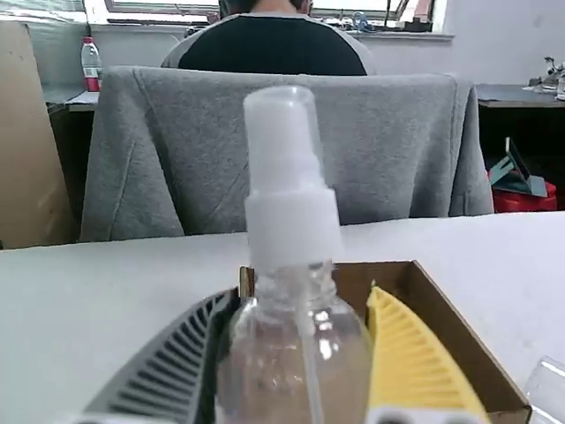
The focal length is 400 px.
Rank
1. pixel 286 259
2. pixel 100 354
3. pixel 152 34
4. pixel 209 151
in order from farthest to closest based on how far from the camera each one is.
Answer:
pixel 152 34, pixel 209 151, pixel 100 354, pixel 286 259

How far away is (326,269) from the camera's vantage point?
0.317 ft

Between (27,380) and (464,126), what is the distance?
55.7 cm

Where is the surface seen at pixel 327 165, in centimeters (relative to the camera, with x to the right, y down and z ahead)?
(5.7, -6.2, 52.1)

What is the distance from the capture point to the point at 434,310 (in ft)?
1.073

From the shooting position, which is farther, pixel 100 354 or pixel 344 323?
pixel 100 354

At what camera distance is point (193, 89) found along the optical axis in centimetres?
47.3

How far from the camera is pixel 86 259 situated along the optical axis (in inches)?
18.33

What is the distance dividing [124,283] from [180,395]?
368 millimetres

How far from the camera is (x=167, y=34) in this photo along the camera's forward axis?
2.184m

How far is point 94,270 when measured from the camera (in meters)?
0.442

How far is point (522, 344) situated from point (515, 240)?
0.618ft

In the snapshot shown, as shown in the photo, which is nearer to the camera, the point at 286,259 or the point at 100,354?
the point at 286,259

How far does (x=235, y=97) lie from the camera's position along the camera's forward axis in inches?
18.84

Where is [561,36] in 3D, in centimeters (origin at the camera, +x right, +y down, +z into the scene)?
(165.3, -105.0, 235.4)

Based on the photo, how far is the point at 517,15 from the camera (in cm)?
230.3

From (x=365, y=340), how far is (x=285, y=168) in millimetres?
47

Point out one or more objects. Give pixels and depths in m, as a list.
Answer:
- capped bottle (290,265): 0.093 m
